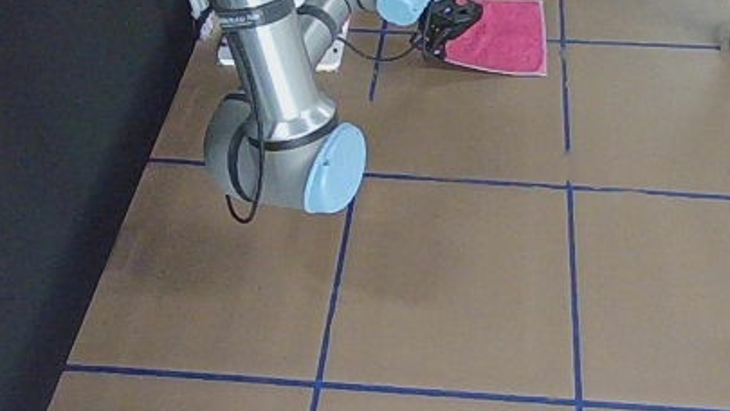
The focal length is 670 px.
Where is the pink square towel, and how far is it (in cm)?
(511, 35), 146.3 cm
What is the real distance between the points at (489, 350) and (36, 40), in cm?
84.6
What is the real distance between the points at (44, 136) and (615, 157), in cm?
99.4
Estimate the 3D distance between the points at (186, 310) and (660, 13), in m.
1.18
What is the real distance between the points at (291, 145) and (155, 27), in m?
0.86
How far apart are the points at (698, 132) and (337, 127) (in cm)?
79.7
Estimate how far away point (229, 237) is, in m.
1.17
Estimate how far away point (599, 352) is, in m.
1.05
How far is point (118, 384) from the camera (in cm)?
101.9
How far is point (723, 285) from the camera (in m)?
1.12
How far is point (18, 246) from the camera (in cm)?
104.1
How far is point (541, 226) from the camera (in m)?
1.19
